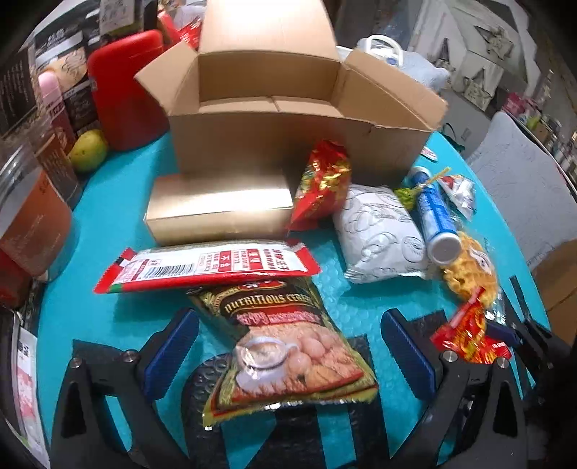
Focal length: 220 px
Ranking the red canister at pixel <126, 90> and the cereal packet at pixel <289, 346> by distance from the camera, which comes out farther? Answer in JSON. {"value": "red canister"}
Work out how far the cereal packet at pixel <289, 346> is from the long red-white packet at pixel <206, 267>. Use m. No need to be exact. Answer in JSON. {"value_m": 0.06}
please estimate depth for the gold box at pixel <220, 209>
Use m. No need to be exact. Answer in JSON. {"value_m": 0.13}
Confirm or deny: the small red packet at pixel <321, 188> is wider than 0.01 m. Answer in JSON. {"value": true}
How far away from the viewer does the small red packet at pixel <321, 188> sit (m)? No need to be exact. Answer in JSON. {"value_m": 0.13}
Length of the straight line joining the gold box at pixel <220, 209> and the small red packet at pixel <321, 188> (m)? No need to be exact. Answer in JSON. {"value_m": 0.06}
